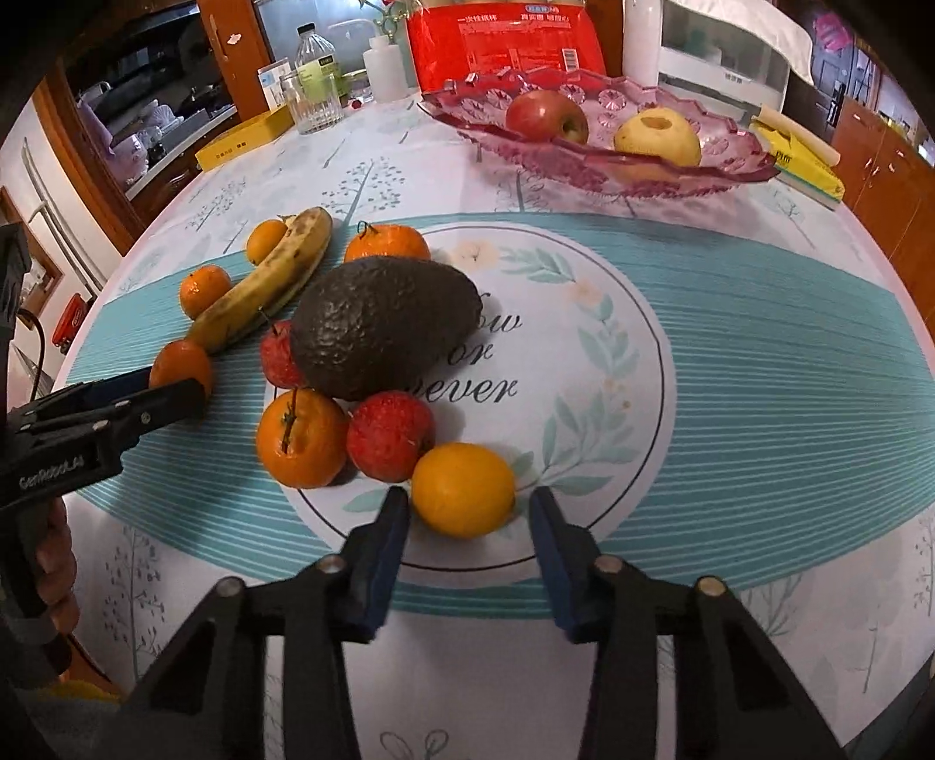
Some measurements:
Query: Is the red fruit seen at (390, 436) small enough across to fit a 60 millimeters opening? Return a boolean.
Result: True
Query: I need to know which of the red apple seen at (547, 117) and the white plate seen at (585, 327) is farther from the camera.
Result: red apple
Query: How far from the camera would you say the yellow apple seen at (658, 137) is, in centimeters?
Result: 17.3
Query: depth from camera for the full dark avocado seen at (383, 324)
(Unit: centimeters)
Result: 11.9
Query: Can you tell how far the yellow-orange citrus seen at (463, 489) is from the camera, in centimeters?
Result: 10.6
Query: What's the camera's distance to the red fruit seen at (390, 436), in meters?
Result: 0.115
